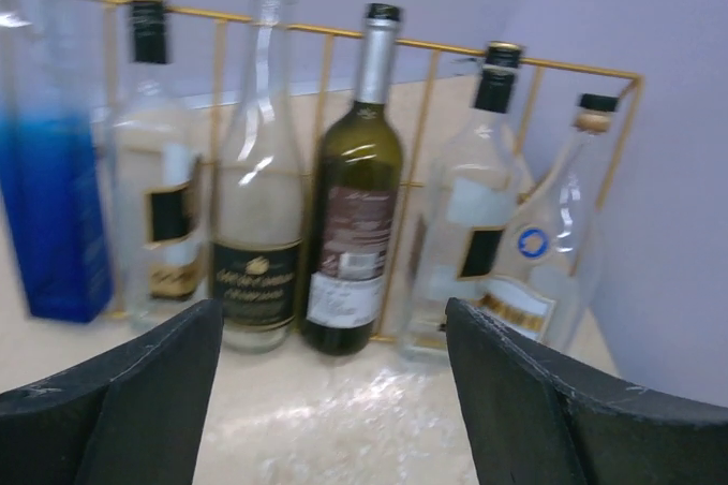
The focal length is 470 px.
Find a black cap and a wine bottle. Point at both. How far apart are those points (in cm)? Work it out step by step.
Black cap: pixel (597, 102), depth ~ 34.4 cm
Wine bottle: pixel (156, 179), depth ~ 35.8 cm
Offset in the image plane ~ 33.9 cm
Depth offset = 35.8 - 34.4 = 1.4 cm
Distance = sqrt(offset in the image plane**2 + depth offset**2) = sqrt(33.9**2 + 1.4**2) = 33.9 cm
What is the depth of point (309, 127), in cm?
57.5
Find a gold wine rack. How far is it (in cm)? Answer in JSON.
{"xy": [225, 18], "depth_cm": 35.2}
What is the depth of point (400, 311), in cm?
48.9
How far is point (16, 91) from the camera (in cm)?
32.4
